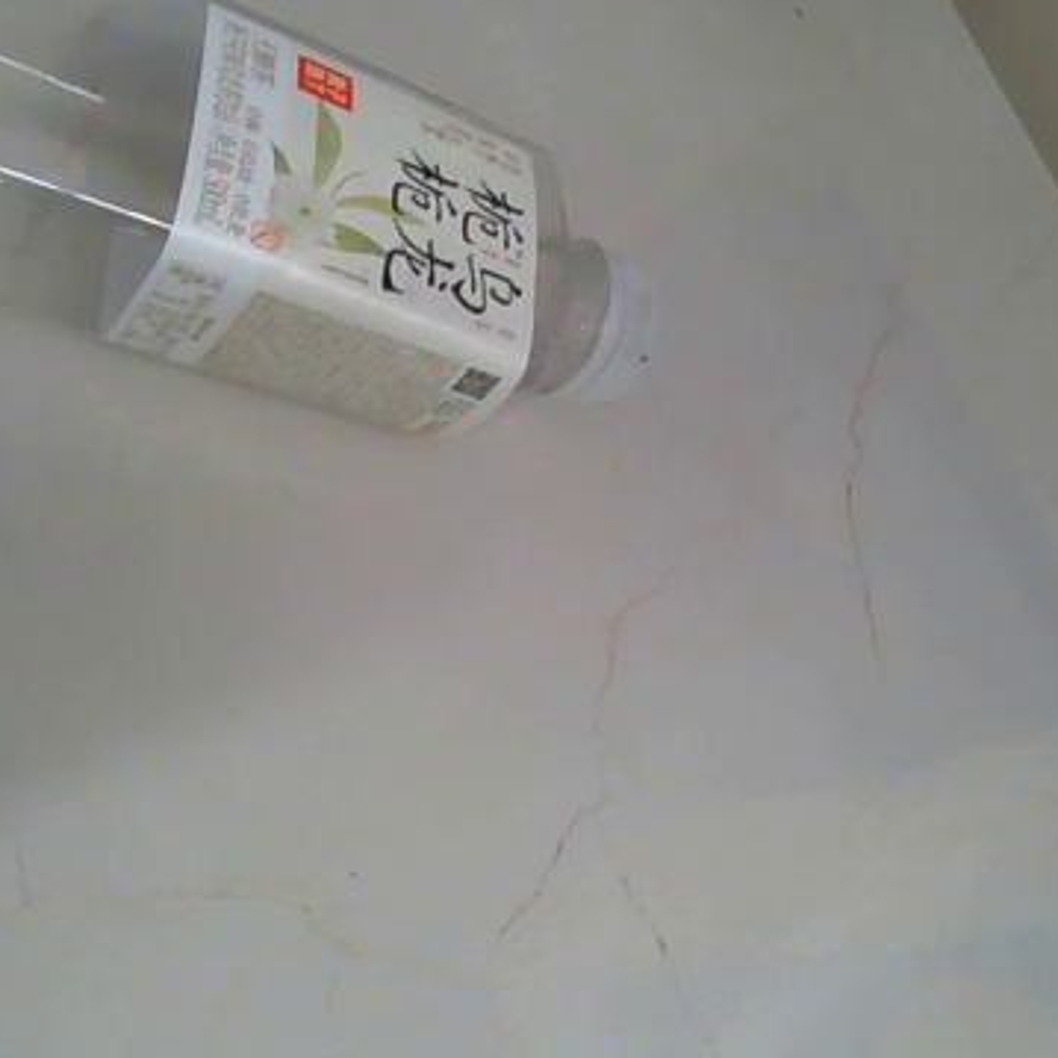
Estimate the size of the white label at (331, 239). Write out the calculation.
True span ≈ 7.9 cm
Opposite edges: (183, 180), (533, 321)
Span in pixels = sqrt((533 - 183)^2 + (321 - 180)^2) = 377 px
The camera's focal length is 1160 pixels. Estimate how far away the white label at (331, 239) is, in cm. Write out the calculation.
Depth = focal length * true span / span in pixels = 1160 * 7.9 / 377 = 24.3 cm
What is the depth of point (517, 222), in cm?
25.7
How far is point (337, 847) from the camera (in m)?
0.229
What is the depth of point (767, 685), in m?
0.317
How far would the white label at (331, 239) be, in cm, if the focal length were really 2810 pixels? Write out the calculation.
Depth = focal length * true span / span in pixels = 2810 * 7.9 / 377 = 58.9 cm
